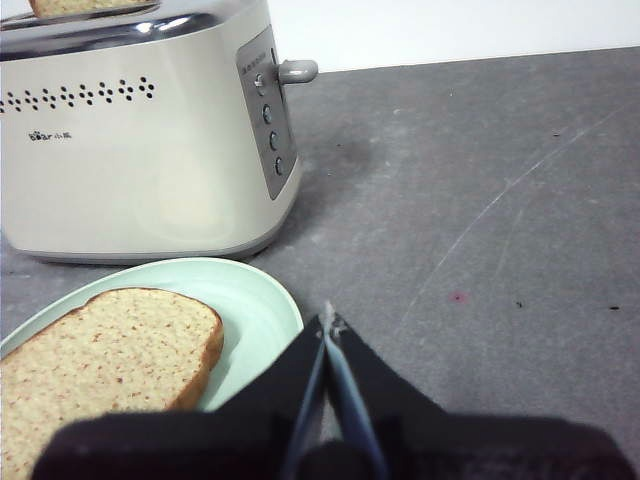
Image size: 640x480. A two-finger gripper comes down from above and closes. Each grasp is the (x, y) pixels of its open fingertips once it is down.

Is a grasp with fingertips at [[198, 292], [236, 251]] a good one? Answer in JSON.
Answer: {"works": false, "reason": "blocked"}

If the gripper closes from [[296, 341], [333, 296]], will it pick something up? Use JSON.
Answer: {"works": false, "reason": "off_balance"}

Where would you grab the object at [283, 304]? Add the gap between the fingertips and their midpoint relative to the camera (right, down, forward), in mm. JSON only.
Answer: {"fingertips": [[255, 322], [294, 279]], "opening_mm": 48, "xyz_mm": [-34, 40, 295]}

